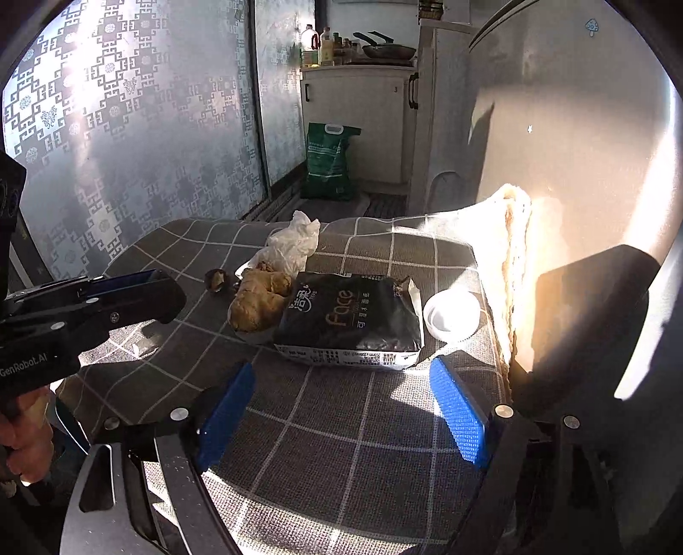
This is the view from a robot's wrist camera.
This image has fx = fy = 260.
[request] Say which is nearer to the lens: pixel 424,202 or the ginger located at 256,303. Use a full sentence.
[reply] Between pixel 424,202 and the ginger located at 256,303, the one more in the foreground is the ginger located at 256,303.
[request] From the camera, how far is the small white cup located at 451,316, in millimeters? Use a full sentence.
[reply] The camera sees the small white cup located at 451,316 at a depth of 137 mm.
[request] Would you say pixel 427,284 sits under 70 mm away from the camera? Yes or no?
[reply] no
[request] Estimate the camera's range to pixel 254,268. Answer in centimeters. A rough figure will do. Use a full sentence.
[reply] From the viewpoint of this photo, pixel 254,268 is 16 cm away.
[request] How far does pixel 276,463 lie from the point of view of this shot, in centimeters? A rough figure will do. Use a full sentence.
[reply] In this image, the depth of pixel 276,463 is roughly 8 cm.
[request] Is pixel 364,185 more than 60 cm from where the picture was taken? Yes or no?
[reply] yes
